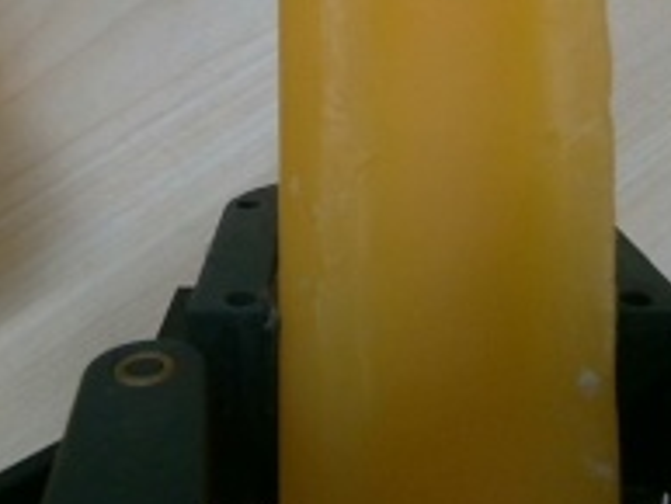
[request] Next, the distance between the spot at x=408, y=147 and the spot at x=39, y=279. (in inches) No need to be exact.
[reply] approx 6 inches
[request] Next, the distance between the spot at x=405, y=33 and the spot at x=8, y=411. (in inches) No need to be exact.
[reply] approx 6 inches
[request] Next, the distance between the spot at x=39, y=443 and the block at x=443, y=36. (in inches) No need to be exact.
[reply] approx 6 inches
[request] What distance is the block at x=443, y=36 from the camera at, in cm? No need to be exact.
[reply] Somewhere near 7 centimetres.
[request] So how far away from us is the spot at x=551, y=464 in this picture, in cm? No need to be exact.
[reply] 7 centimetres from the camera.
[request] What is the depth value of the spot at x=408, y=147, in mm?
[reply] Its depth is about 69 millimetres.
